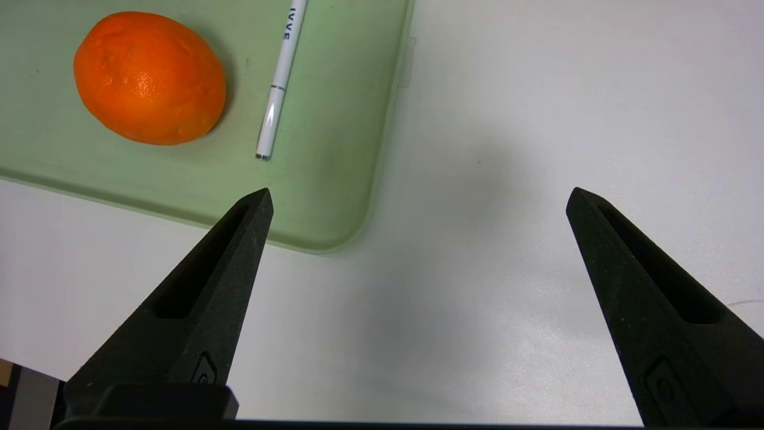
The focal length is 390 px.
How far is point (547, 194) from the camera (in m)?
0.22
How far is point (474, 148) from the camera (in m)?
0.23
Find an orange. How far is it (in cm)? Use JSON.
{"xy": [150, 78], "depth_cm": 19.9}
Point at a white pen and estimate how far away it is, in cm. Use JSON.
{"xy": [277, 93], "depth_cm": 24.6}
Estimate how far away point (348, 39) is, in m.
0.24
